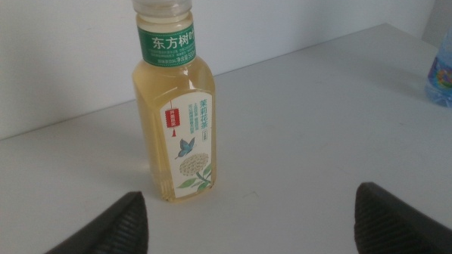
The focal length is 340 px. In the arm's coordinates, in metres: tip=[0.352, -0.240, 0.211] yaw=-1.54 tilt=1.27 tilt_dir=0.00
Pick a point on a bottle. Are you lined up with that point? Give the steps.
Bottle: pixel (178, 117)
Spot straight below the gripper: below the picture
Error right in the picture ≈ -0.050 m
Error up in the picture ≈ 0.147 m
Picture right, in the arm's axes = (cos(yaw), sin(yaw)) = (cos(-1.54), sin(-1.54)) = (0.031, -1.000)
Picture up, in the arm's axes = (-sin(yaw), cos(yaw)) = (1.000, 0.031)
Move = error right * picture right + error up * picture up = -0.050 * (0.031, -1.000) + 0.147 * (1.000, 0.031) = (0.145, 0.055) m
Goal = tip + move = (0.352, -0.240) + (0.145, 0.055) = (0.497, -0.185) m
Distance to move = sqrt(0.145^2 + 0.055^2) = 0.155 m
Lined up (within 0.02 m)? 0.155 >= 0.02, so no
